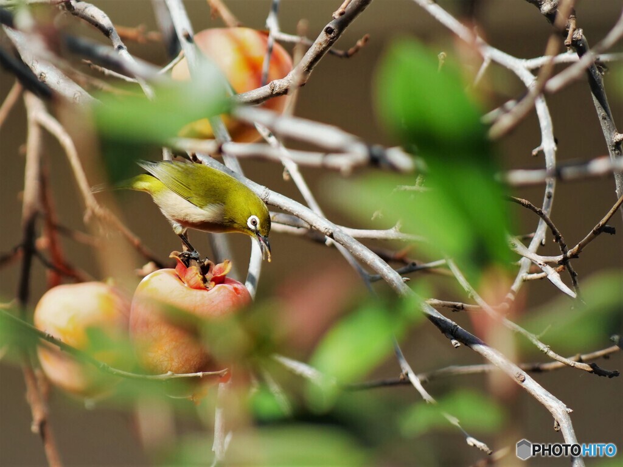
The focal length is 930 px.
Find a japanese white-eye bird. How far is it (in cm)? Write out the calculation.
Position in the image: (204, 200)
Endpoints: (134, 177), (269, 228)
Size in the image = √((269 − 134)² + (228 − 177)²) = 144 px
Real size ≈ 10.0 cm
Depth = focal length × real size ÷ size in the image = 930 × 10.0 ÷ 144 = 64.6 cm
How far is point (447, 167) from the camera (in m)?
0.25
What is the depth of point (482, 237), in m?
0.26
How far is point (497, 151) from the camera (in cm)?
25.0
